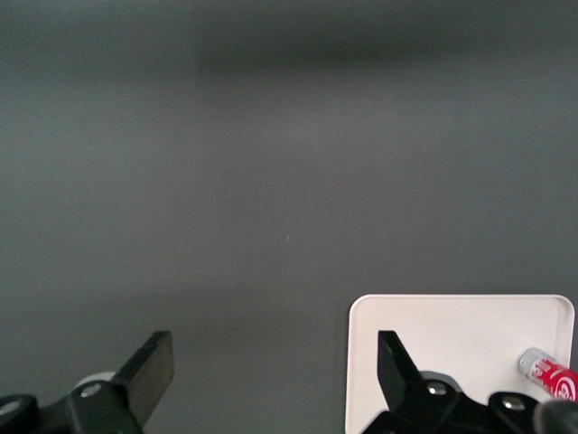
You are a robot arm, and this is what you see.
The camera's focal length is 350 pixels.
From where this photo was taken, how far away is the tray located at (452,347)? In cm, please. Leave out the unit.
57.4
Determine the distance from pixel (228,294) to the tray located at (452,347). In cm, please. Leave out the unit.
37.8
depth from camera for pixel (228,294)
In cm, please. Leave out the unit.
54.5
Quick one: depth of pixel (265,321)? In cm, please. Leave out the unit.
55.2
